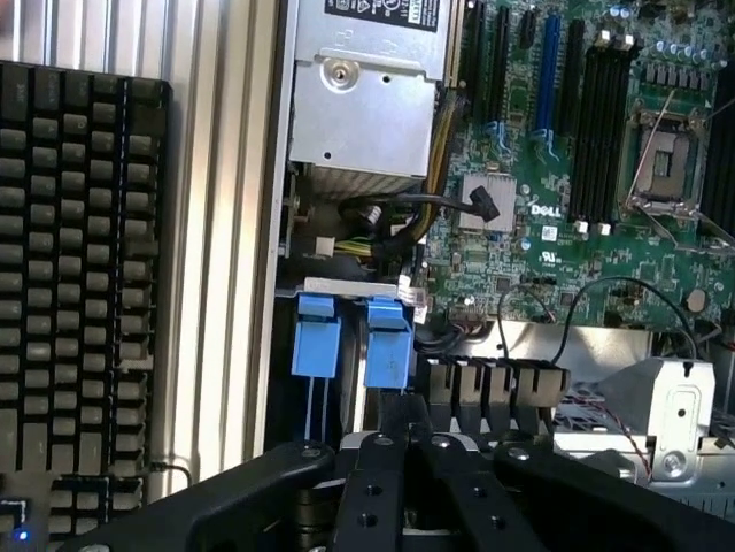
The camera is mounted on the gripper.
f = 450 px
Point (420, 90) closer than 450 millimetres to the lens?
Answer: yes
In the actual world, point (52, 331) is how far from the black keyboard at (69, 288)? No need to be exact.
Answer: 35 millimetres
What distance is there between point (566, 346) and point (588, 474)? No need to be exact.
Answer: 330 millimetres
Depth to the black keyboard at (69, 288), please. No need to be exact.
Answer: 311 millimetres
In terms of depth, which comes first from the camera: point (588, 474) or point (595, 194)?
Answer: point (588, 474)
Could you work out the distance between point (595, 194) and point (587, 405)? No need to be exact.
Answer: 172 millimetres
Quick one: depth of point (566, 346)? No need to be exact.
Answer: 397 millimetres
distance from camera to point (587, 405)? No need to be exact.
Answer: 357 millimetres
